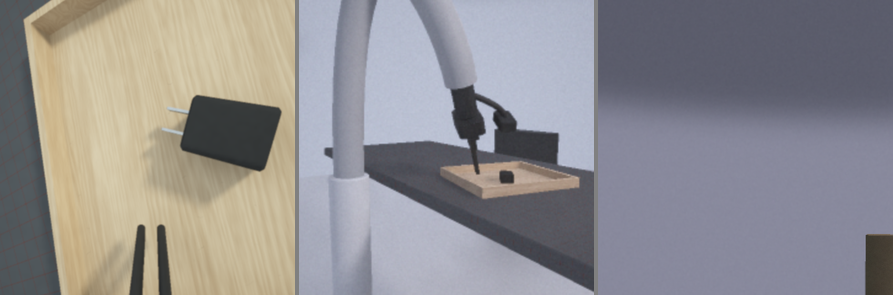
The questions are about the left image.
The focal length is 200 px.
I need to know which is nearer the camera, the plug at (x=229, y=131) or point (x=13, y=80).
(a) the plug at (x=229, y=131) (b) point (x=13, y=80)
(a) the plug at (x=229, y=131)
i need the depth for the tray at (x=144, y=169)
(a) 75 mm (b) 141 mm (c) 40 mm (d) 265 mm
(b) 141 mm
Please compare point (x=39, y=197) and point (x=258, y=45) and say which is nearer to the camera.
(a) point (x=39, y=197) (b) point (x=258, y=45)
(b) point (x=258, y=45)
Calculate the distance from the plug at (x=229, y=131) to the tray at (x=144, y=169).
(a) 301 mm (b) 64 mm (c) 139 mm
(b) 64 mm
